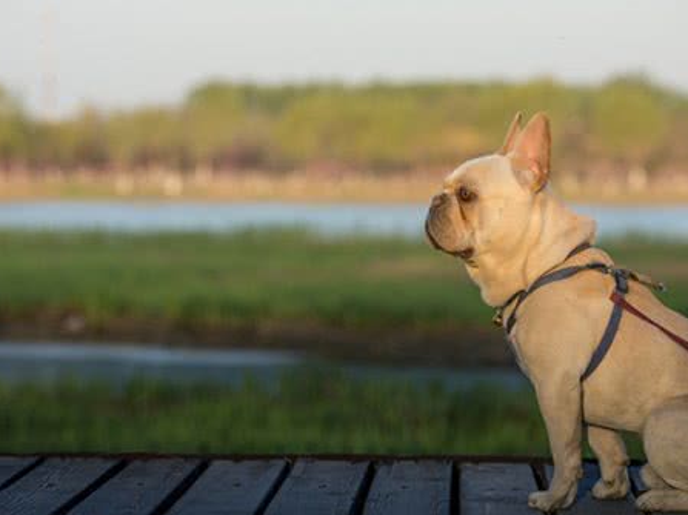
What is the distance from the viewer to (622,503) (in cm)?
408

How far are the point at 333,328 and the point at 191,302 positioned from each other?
1672 mm

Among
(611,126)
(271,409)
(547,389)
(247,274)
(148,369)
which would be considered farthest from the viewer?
(611,126)

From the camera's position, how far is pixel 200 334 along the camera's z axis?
44.7ft

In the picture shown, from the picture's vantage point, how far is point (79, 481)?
14.5 ft

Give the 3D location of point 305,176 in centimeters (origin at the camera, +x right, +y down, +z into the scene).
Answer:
(-104, -220, 3521)

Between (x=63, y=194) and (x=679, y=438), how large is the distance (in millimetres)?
33494

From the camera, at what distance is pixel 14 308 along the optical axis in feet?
47.9

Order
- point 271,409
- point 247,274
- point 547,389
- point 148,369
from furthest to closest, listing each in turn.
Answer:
point 247,274 > point 148,369 > point 271,409 > point 547,389

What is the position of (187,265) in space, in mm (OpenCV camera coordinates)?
(-2191, 107, 18217)

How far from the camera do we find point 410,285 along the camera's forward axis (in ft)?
52.0

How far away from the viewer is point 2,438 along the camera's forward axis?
7519mm

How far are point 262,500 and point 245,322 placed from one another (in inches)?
370

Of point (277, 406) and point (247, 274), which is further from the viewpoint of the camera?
point (247, 274)

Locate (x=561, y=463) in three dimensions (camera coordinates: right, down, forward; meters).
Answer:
(0.64, 0.61, 3.89)

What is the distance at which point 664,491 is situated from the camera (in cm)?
394

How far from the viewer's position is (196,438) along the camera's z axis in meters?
6.96

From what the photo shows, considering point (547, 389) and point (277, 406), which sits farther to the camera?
point (277, 406)

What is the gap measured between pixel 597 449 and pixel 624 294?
543mm

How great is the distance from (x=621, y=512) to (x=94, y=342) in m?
10.4

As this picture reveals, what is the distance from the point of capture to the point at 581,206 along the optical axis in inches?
1226

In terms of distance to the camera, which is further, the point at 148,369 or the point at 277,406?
the point at 148,369

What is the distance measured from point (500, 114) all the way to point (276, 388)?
24.8m
